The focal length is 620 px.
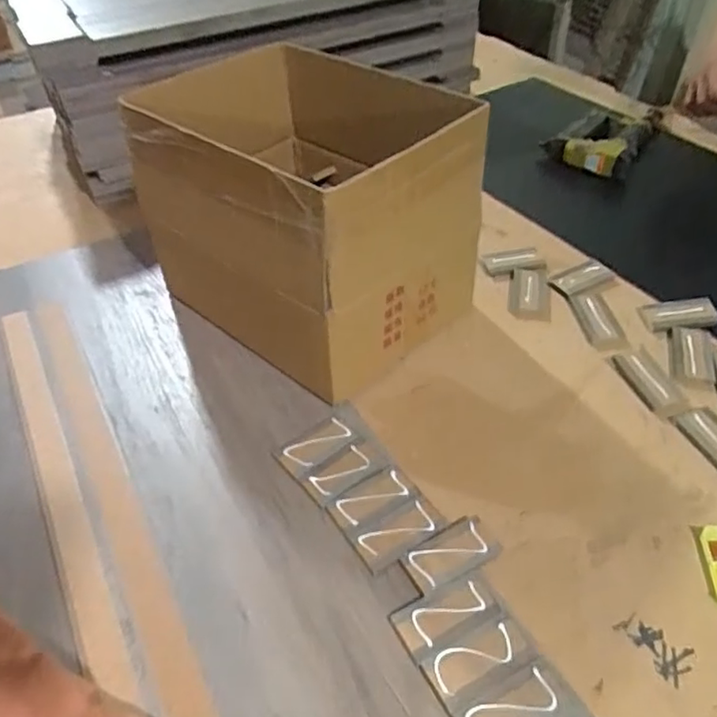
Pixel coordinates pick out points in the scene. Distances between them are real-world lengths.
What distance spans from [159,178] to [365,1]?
53.3cm

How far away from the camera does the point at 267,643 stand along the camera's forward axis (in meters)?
0.488

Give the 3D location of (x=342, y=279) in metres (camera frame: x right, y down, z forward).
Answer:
(-0.015, -0.072, 0.567)

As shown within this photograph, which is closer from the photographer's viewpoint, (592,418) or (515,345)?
(592,418)

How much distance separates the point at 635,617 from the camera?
0.495 meters

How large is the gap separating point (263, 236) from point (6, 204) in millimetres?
650

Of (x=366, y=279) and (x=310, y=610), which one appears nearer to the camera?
(x=310, y=610)

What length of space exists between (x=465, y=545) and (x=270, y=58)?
587 millimetres

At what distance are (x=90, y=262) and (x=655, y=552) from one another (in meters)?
0.770

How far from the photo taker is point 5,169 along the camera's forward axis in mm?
1078

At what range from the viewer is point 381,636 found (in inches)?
19.03

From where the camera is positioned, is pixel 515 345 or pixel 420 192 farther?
pixel 515 345

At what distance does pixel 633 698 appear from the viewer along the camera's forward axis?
1.495 feet

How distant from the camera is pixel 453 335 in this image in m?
0.734

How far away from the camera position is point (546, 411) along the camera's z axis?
662 millimetres

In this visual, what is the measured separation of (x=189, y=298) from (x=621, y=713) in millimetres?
605

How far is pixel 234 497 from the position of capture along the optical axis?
22.79 inches

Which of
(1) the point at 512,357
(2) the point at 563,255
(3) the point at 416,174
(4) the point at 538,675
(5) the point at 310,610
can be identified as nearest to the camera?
(4) the point at 538,675

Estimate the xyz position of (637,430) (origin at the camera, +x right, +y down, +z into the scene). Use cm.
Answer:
(28.3, 7.3, 63.4)

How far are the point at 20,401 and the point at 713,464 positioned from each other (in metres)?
0.717

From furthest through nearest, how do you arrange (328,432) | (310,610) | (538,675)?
1. (328,432)
2. (310,610)
3. (538,675)

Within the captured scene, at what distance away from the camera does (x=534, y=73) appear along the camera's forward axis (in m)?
1.220

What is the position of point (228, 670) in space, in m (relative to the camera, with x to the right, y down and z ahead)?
(-0.098, 0.237, 0.473)
